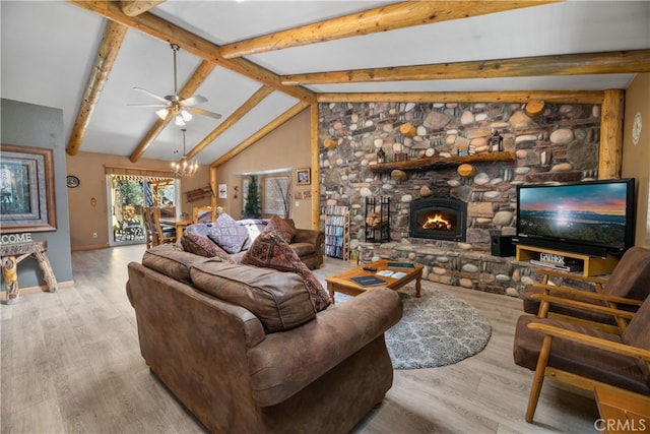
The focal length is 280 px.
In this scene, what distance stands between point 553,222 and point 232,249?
13.9 feet

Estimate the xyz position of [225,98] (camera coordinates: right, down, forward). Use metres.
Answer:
(-1.99, -2.39, 5.73)

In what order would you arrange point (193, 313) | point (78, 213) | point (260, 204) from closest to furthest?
1. point (193, 313)
2. point (78, 213)
3. point (260, 204)

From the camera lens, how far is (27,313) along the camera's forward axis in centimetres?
312

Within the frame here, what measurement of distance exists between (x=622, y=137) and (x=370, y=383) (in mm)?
4009

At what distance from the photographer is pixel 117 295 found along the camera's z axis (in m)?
3.71

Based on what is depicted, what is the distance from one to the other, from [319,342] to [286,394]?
23 cm

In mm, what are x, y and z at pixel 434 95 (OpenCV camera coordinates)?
(1740, -1943, 4539)

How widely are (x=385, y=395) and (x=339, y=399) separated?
23.1 inches

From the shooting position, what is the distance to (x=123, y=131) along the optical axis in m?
6.28

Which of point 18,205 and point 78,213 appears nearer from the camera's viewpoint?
point 18,205

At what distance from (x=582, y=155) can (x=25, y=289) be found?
24.3 feet

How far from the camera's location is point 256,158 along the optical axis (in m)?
7.91

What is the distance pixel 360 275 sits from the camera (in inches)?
119

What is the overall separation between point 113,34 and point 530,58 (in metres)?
4.88

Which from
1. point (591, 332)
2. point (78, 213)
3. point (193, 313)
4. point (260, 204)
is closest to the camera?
point (193, 313)

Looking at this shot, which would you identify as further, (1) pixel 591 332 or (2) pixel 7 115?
(2) pixel 7 115

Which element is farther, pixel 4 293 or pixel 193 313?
pixel 4 293

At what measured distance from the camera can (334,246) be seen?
5930 millimetres

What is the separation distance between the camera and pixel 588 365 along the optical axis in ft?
4.95

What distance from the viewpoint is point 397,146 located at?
203 inches

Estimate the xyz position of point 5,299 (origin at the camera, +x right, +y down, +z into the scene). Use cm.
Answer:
(-394, 101, 351)

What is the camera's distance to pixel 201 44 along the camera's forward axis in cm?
388
